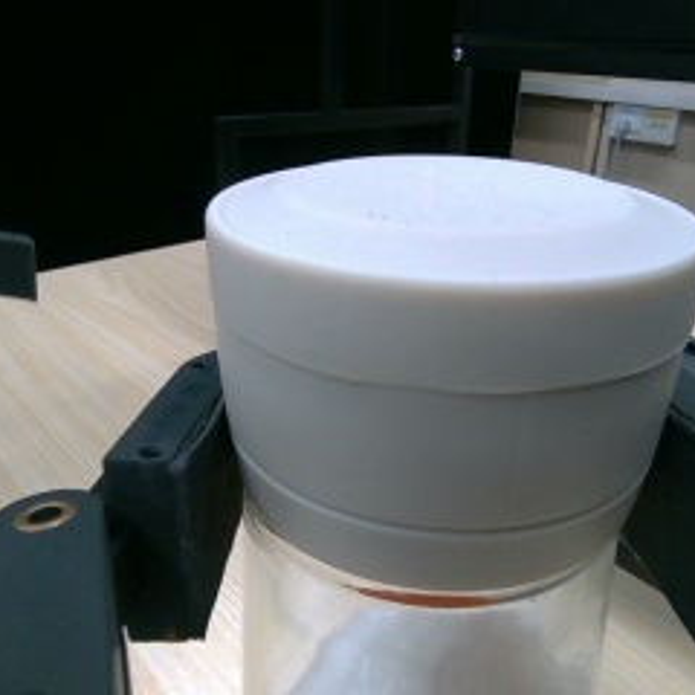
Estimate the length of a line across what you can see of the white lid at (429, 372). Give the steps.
Real size ≈ 4.7 cm
Edges: (224, 372), (676, 372)
Size in the image = 676 - 224 = 452 px
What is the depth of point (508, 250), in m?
0.058
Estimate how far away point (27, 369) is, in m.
0.398
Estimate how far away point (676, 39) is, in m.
0.344
